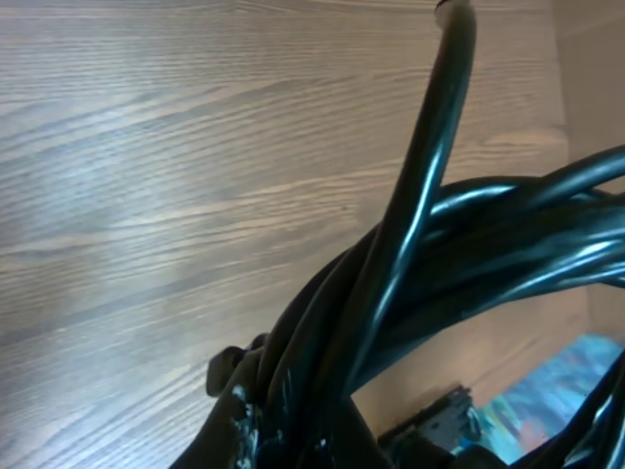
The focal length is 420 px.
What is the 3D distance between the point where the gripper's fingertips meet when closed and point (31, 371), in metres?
0.38

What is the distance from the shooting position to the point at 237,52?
47.1cm

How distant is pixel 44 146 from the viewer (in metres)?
0.37

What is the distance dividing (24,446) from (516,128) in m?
0.81

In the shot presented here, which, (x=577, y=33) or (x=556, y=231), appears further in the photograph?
(x=577, y=33)

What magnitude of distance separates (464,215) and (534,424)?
124.2 cm

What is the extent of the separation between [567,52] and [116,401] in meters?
0.93

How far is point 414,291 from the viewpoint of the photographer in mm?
80

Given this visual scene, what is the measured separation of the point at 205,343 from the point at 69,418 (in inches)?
5.62

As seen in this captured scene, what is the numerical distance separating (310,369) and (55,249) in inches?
15.13

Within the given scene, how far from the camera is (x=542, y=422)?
42.30 inches

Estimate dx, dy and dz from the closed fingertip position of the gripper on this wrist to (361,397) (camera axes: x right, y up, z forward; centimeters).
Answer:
(7.0, -18.7, 47.8)

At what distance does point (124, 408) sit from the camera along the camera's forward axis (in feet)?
1.35

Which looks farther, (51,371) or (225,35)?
(225,35)

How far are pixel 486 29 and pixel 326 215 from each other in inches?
17.50

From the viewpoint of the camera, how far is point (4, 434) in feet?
1.18

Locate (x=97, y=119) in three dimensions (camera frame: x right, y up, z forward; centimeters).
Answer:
(-20.6, 11.0, 39.5)

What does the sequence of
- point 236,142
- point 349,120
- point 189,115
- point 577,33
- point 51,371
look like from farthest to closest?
1. point 577,33
2. point 349,120
3. point 236,142
4. point 189,115
5. point 51,371

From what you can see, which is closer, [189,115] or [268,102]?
[189,115]

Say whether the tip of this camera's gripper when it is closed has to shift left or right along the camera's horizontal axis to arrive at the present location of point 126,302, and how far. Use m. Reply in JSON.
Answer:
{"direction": "left", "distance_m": 0.179}

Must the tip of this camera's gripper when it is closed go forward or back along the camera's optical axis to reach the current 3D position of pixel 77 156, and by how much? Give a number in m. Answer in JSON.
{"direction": "forward", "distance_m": 0.292}

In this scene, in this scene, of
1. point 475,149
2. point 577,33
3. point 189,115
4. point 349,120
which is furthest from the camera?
point 577,33

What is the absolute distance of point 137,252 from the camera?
416 millimetres

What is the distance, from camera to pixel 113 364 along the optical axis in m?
0.41

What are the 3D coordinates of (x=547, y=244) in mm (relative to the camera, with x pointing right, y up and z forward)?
(44, -2, 80)

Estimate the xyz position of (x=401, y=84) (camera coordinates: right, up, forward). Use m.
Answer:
(0.126, 0.213, 0.603)

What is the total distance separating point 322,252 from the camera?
1.755 feet
